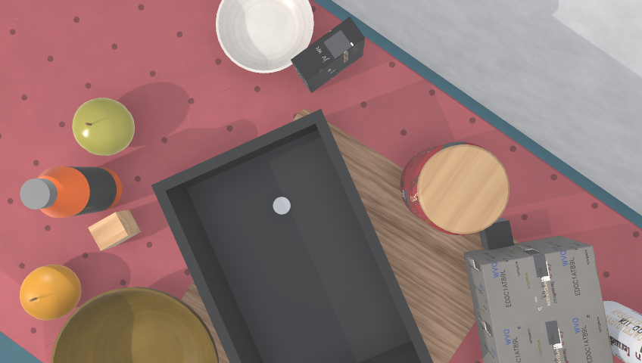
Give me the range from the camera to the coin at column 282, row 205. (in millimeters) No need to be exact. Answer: Close to 611 mm.
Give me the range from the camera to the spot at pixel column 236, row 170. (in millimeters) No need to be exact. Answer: Close to 615 mm.
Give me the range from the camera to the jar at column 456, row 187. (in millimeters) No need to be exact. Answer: Close to 465 mm.
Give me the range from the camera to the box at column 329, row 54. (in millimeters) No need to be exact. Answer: Close to 527 mm.
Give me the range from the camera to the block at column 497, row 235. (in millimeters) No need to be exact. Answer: Close to 575 mm.
